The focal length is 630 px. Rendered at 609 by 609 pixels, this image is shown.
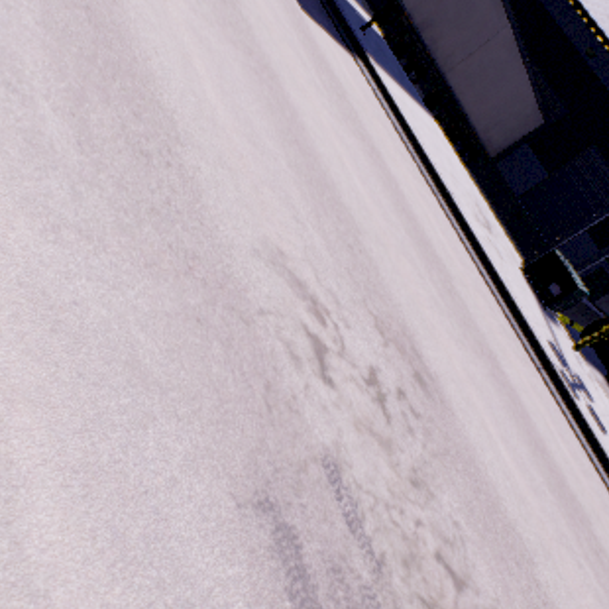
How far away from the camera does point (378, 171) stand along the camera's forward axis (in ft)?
42.0

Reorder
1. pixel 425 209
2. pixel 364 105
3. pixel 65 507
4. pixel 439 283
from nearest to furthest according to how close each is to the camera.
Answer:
1. pixel 65 507
2. pixel 439 283
3. pixel 425 209
4. pixel 364 105

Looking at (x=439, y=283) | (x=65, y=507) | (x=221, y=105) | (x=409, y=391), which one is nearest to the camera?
(x=65, y=507)

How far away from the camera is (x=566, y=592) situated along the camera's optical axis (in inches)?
308

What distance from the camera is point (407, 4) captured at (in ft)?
66.9

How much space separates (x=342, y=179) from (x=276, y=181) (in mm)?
2695

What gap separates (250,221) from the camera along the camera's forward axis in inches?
263

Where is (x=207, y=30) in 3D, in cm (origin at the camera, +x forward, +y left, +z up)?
(923, 140, 375)

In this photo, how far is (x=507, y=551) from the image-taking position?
279 inches

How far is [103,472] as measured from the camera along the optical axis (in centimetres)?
324

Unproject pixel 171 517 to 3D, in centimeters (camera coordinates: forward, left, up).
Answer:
(343, 76, -123)

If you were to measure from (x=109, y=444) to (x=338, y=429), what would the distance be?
8.65 feet

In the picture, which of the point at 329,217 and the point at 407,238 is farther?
the point at 407,238

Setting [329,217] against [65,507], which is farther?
[329,217]

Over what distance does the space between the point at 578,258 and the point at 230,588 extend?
90.1 feet

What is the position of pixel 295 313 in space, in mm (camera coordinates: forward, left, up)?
(6264, 107, -117)

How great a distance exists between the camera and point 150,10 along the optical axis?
25.9 feet

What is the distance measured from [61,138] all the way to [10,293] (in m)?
1.78

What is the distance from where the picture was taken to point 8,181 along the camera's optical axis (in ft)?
13.2

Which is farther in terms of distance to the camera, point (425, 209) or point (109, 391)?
point (425, 209)

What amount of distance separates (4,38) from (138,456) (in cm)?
355

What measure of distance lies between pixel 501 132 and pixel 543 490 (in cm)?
2229

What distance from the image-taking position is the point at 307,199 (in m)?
8.51
